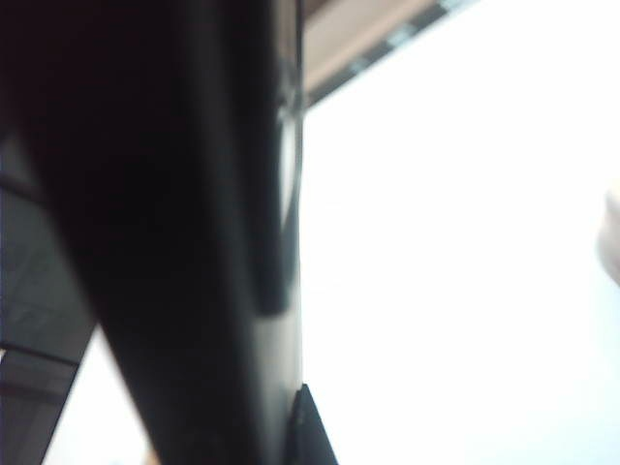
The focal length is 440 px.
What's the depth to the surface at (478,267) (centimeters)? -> ~29.6 cm
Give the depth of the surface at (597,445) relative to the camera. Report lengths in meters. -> ~0.200 m
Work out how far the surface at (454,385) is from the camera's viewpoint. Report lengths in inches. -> ~10.5 in
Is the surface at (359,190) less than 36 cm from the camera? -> No
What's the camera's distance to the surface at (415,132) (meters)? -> ~0.427 m
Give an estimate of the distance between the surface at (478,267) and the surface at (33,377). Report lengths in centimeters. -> ~294.3 cm
